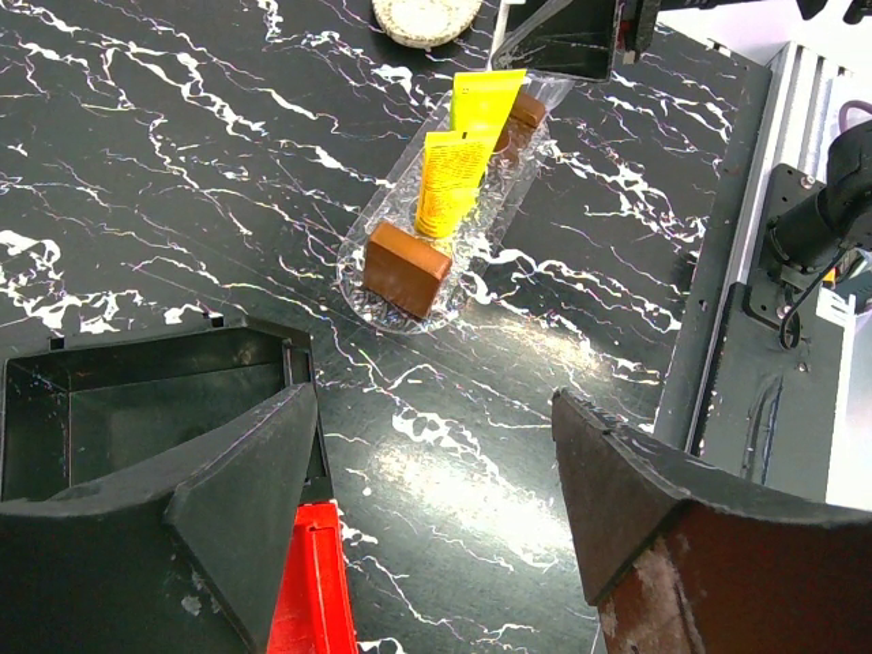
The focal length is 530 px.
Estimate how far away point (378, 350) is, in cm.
42.6
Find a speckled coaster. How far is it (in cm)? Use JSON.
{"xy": [416, 23], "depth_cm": 54.8}
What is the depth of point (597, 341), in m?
0.467
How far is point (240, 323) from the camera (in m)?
0.334
